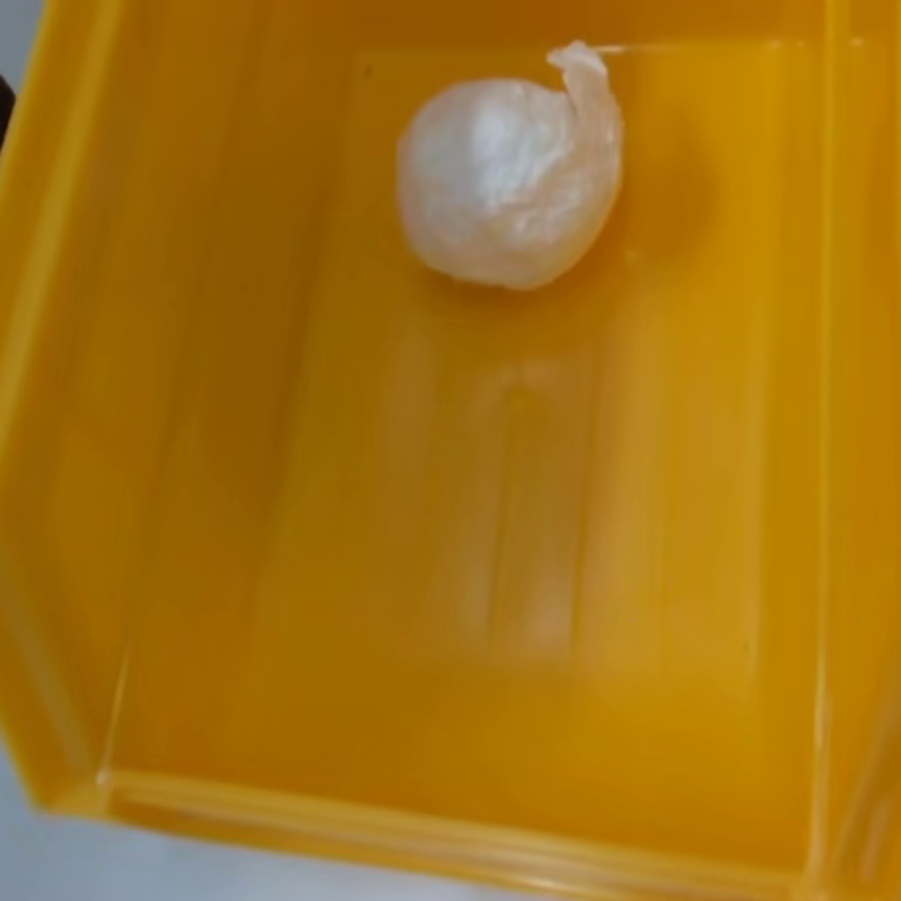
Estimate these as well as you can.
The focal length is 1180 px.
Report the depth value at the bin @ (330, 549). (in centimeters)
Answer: 27.6 centimeters from the camera.
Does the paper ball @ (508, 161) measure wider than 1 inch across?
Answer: Yes.
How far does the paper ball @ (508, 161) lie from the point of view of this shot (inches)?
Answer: Depth: 9.9 inches.
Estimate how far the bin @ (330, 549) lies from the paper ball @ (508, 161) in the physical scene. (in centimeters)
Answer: roughly 9.5 centimeters
